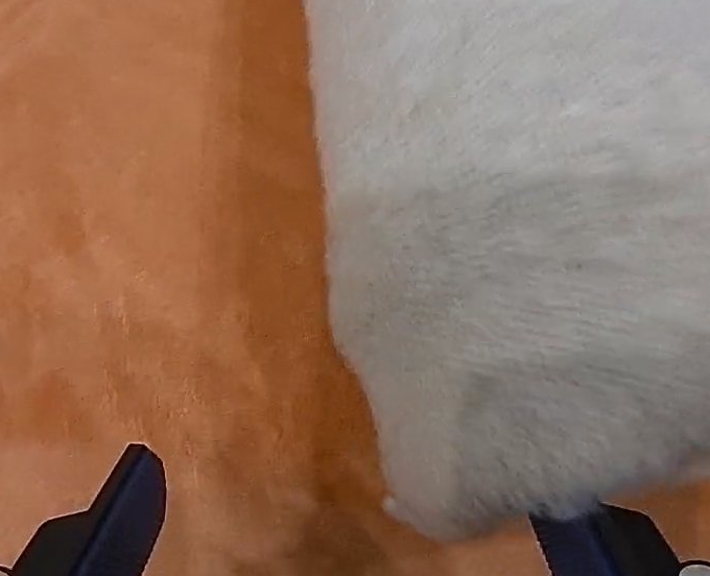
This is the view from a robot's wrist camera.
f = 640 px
Camera-to-pixel (37, 56) range?
(a) 216 mm
(b) 425 mm
(c) 1639 mm
(d) 834 mm
(a)
Give me the depth of pixel (601, 497).
(a) 94 mm
(b) 47 mm
(a)
From the camera, how far is pixel (281, 436)?
(a) 65 mm
(b) 160 mm
(c) 102 mm
(b)
